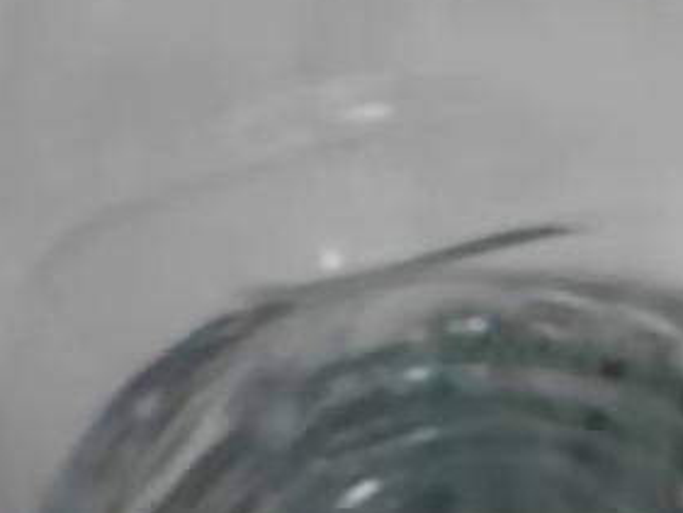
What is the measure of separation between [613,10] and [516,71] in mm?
42

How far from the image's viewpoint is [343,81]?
31.9cm

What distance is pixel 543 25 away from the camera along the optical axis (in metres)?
0.335

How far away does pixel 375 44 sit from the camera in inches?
13.00

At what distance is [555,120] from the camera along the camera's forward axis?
1.001ft

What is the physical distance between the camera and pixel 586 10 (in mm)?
339

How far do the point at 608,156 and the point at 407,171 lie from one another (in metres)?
0.051

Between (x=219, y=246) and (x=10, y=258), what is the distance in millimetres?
44

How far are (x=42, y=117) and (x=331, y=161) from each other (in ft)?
0.241

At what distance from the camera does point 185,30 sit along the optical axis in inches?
13.24

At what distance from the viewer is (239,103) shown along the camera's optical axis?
31.4 cm

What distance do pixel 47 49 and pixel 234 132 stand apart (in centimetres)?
6.2

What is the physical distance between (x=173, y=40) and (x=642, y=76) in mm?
128

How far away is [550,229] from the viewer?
0.274 meters

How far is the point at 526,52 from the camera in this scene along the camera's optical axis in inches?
12.83

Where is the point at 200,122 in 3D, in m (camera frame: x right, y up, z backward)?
(-0.035, 0.034, -0.308)

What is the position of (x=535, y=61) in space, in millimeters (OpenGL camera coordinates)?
(53, 53, -323)

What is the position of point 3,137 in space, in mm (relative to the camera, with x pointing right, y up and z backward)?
(-81, 29, -302)
